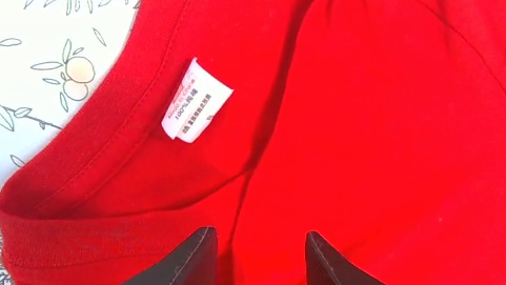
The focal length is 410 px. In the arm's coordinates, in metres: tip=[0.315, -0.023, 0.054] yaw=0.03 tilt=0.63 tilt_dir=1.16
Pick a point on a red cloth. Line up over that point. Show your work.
Red cloth: pixel (412, 117)
Spot straight below the gripper: (234, 207)
Gap right in the image ≈ 0.084 m
Gap up in the image ≈ 0.035 m
Image right, in the arm's axes = (cos(yaw), sin(yaw)) = (cos(0.03), sin(0.03)) = (1.000, 0.030)
Image up, in the arm's axes = (-sin(yaw), cos(yaw)) = (-0.030, 1.000)
Move = gap right * image right + gap up * image up = 0.084 * (1.000, 0.030) + 0.035 * (-0.030, 1.000) = (0.083, 0.038) m
Target = tip + move = (0.315, -0.023) + (0.083, 0.038) = (0.398, 0.015) m
Length of the move = sqrt(0.083^2 + 0.038^2) = 0.091 m
Lined up to begin with (within 0.02 m)? 0.091 >= 0.02, so no
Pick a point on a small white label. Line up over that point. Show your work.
Small white label: pixel (200, 97)
Spot straight below the gripper: (234, 207)
Gap right in the image ≈ -0.016 m
Gap up in the image ≈ 0.049 m
Image right, in the arm's axes = (cos(yaw), sin(yaw)) = (cos(0.03), sin(0.03)) = (1.000, 0.030)
Image up, in the arm's axes = (-sin(yaw), cos(yaw)) = (-0.030, 1.000)
Move = gap right * image right + gap up * image up = -0.016 * (1.000, 0.030) + 0.049 * (-0.030, 1.000) = (-0.017, 0.049) m
Target = tip + move = (0.315, -0.023) + (-0.017, 0.049) = (0.298, 0.026) m
Length of the move = sqrt((-0.017)^2 + 0.049^2) = 0.052 m
Lined up to begin with (within 0.02 m)? 0.052 >= 0.02, so no
